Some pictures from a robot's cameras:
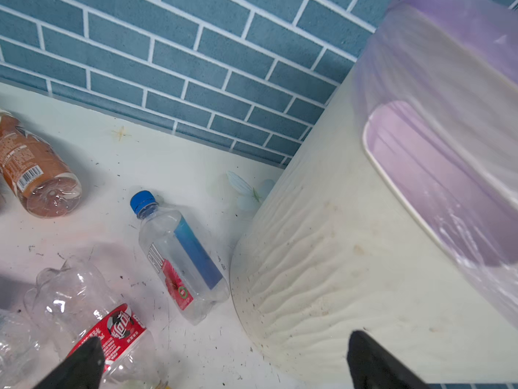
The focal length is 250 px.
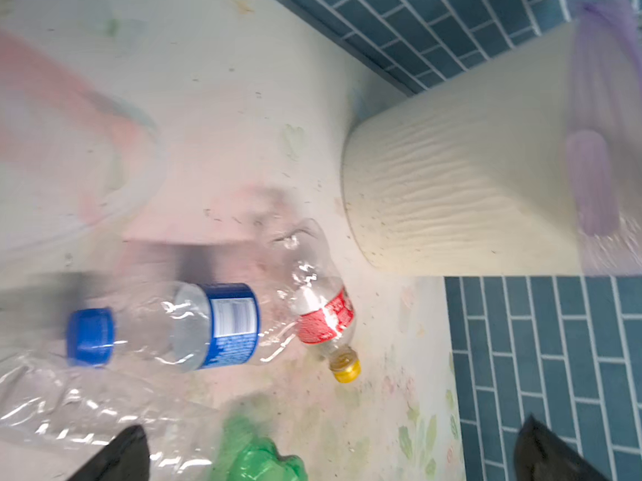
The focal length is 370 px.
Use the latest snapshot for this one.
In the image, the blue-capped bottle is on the left.
